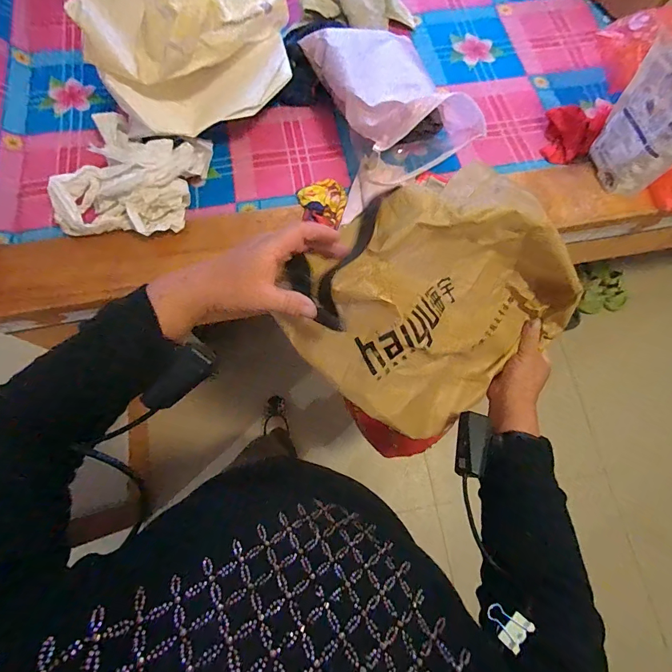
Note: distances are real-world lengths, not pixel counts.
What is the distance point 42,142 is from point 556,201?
1.011 m

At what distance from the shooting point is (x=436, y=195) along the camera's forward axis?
15.09 inches

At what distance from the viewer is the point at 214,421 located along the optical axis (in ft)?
4.037

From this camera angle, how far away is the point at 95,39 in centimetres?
67.4

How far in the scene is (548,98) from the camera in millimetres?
870

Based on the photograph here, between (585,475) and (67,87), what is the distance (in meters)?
2.077

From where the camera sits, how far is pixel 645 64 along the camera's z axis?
0.675 meters

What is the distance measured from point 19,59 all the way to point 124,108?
11.53 inches

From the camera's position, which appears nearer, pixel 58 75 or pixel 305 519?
pixel 305 519

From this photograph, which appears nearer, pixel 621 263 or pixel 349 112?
pixel 349 112

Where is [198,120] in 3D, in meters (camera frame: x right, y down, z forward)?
(-0.260, -0.408, 0.734)

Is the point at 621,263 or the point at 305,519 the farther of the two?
the point at 621,263

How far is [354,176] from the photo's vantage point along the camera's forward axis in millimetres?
755

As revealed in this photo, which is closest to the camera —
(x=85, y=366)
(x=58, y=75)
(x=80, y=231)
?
(x=85, y=366)

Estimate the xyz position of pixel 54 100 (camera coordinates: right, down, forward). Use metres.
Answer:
(-0.591, -0.494, 0.813)

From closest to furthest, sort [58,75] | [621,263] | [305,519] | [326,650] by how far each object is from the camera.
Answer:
[326,650]
[305,519]
[58,75]
[621,263]

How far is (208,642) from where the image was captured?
7.70 inches

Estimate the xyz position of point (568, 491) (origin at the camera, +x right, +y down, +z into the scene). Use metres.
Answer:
(0.964, 0.644, 1.609)

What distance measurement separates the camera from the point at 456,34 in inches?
36.10

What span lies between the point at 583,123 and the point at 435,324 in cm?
63.7

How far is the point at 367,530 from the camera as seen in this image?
0.306m

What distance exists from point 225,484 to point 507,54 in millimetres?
1113

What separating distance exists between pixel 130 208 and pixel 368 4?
661mm
